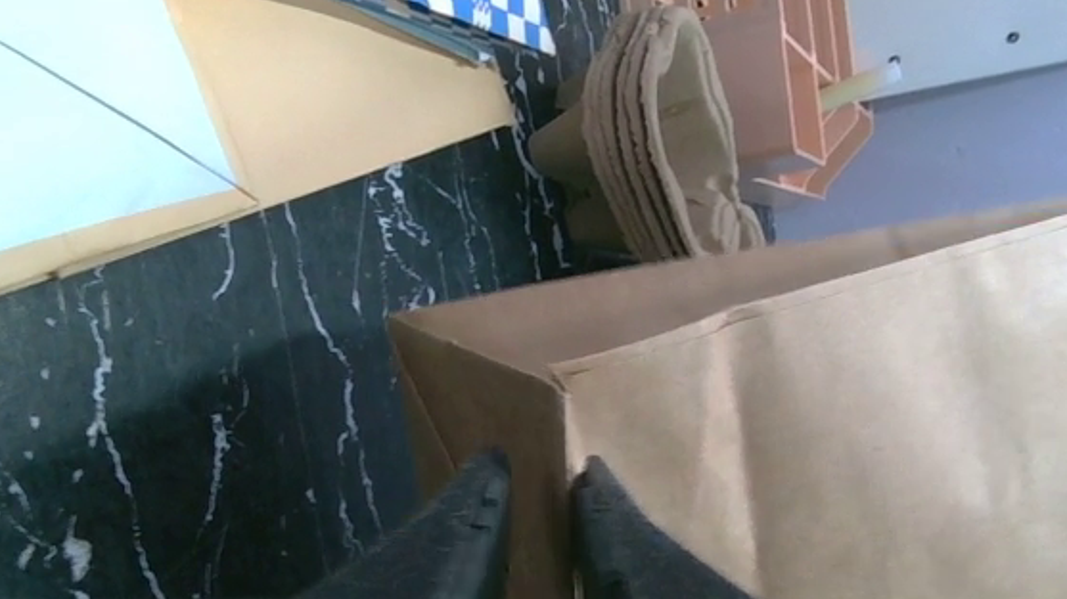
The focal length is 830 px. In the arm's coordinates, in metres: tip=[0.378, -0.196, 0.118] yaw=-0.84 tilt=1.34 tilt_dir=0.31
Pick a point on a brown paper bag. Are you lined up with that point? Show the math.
Brown paper bag: pixel (1035, 418)
Going straight down, the gripper lands at: (163, 486)
Error right in the picture ≈ 0.095 m
Error up in the picture ≈ 0.017 m
Picture right, in the arm's axes = (cos(yaw), sin(yaw)) = (cos(-0.84), sin(-0.84)) = (0.667, -0.745)
Picture up, in the arm's axes = (-sin(yaw), cos(yaw)) = (0.745, 0.667)
Move = error right × picture right + error up × picture up = 0.095 × (0.667, -0.745) + 0.017 × (0.745, 0.667) = (0.076, -0.059) m
New position = tip + move = (0.378, -0.196) + (0.076, -0.059) = (0.454, -0.255) m
Distance to move = √(0.076² + (-0.059)²) = 0.096 m
Lined up (within 0.02 m)? 0.096 ≥ 0.02, so no
